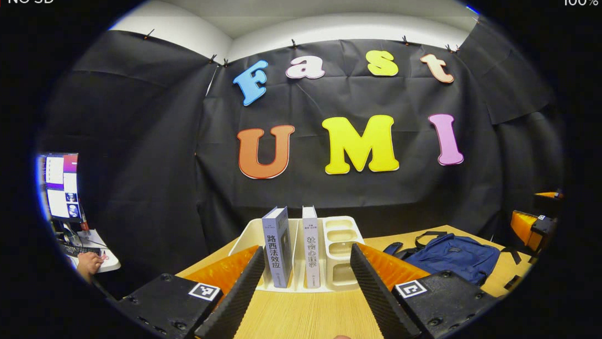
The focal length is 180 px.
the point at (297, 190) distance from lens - 80.8 cm
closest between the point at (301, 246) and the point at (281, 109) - the point at (301, 246)
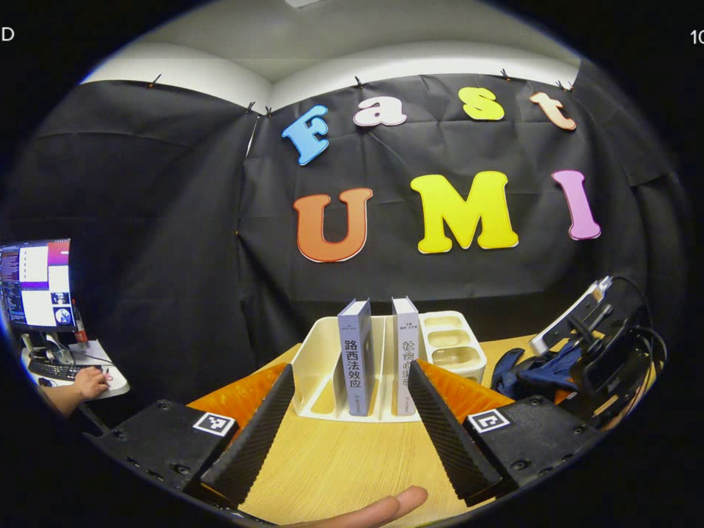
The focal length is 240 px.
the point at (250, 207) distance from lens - 93.7 cm
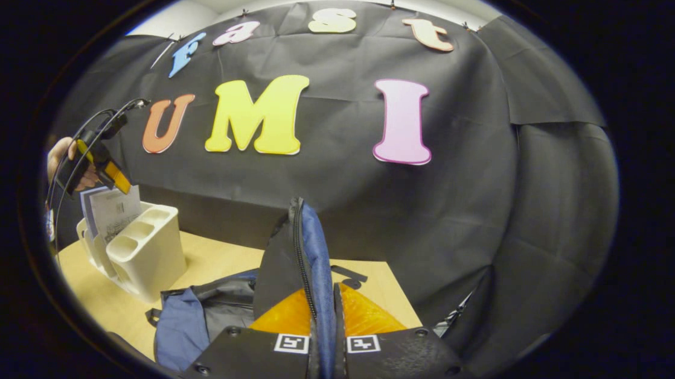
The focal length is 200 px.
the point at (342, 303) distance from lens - 10.0 cm
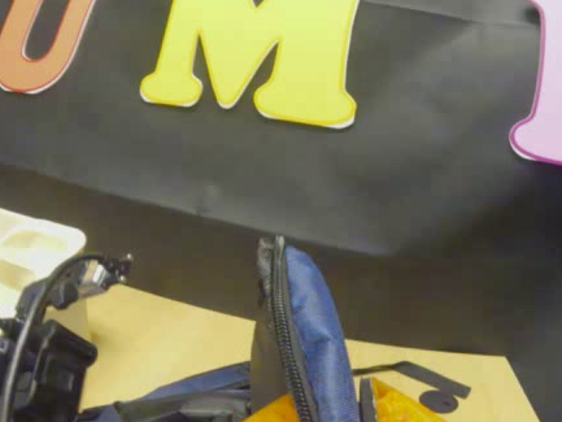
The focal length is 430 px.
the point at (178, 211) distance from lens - 62.3 cm
